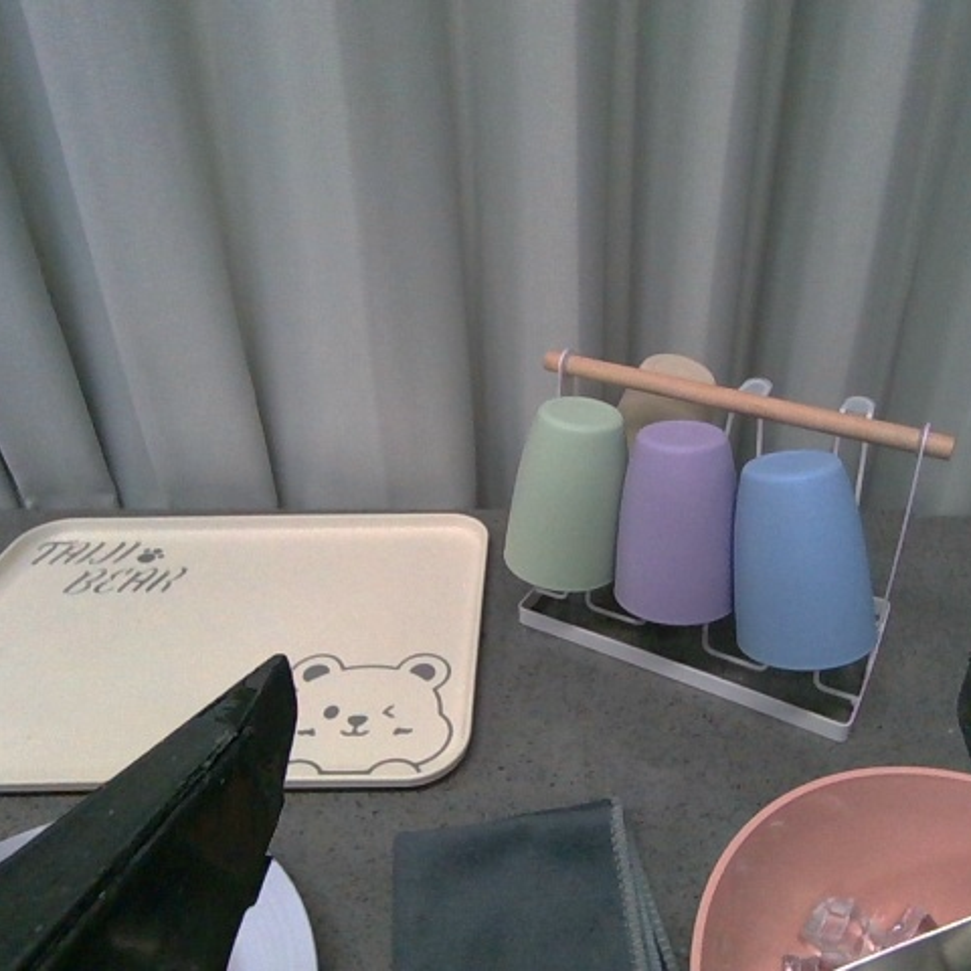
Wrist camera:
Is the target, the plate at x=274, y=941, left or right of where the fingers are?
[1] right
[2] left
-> [2]
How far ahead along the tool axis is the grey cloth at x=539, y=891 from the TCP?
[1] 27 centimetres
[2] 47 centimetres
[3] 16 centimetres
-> [3]
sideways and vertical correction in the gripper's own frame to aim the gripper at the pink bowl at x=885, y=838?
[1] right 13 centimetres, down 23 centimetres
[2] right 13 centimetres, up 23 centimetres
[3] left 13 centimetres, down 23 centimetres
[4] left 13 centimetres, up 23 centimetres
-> [1]
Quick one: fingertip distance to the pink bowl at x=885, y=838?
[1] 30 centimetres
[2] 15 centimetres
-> [1]
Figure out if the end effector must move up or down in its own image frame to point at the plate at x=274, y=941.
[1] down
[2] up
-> [1]
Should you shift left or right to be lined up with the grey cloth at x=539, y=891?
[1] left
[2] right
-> [1]
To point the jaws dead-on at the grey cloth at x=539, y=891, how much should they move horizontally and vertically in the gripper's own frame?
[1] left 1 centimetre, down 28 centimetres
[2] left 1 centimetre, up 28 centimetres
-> [1]
